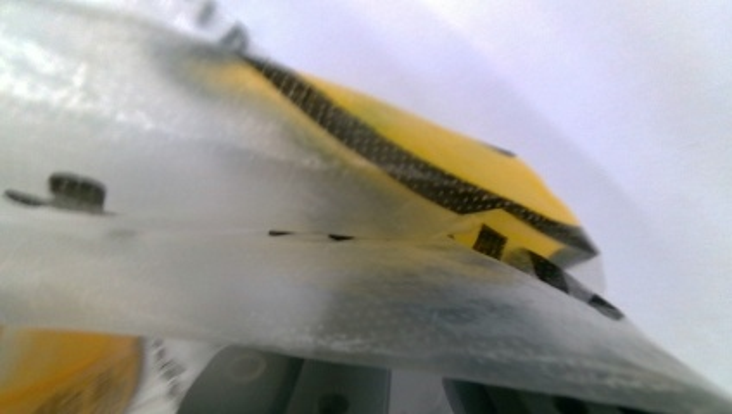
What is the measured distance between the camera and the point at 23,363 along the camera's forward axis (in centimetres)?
9.6

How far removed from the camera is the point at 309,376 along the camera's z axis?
0.166 feet

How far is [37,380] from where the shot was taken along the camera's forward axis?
0.314 feet

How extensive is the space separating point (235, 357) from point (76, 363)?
75mm

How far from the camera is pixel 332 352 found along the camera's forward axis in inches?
2.25

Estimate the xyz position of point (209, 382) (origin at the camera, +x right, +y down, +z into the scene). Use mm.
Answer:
(-21, 24, 50)

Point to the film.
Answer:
(259, 276)

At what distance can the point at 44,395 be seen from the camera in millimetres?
95

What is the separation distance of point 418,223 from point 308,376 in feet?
0.17

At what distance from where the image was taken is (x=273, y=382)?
0.05m

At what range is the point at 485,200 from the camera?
0.305ft

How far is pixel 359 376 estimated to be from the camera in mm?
51

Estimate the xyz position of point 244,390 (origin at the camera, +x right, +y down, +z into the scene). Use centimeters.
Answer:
(-1.6, 2.4, 4.9)
